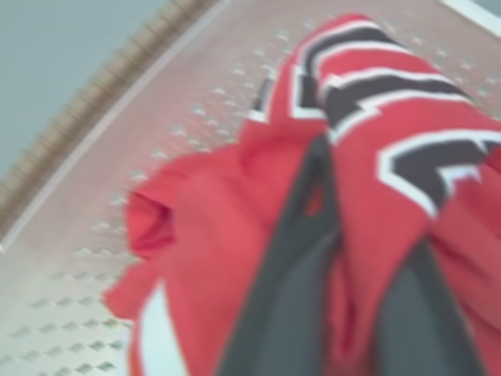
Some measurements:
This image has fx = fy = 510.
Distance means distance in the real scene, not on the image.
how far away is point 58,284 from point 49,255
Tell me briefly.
I'd say 21 millimeters.

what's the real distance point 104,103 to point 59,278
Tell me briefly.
Roughly 92 millimeters in a straight line.

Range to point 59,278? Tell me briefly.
254 millimeters.

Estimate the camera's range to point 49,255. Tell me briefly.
The depth is 240 millimeters.

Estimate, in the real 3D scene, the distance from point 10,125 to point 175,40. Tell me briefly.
~215 millimeters

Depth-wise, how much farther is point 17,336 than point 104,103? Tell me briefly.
50 millimeters farther.

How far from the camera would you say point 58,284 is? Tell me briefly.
It's about 255 millimeters away.

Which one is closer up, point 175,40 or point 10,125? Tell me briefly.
Point 175,40 is the nearer one.

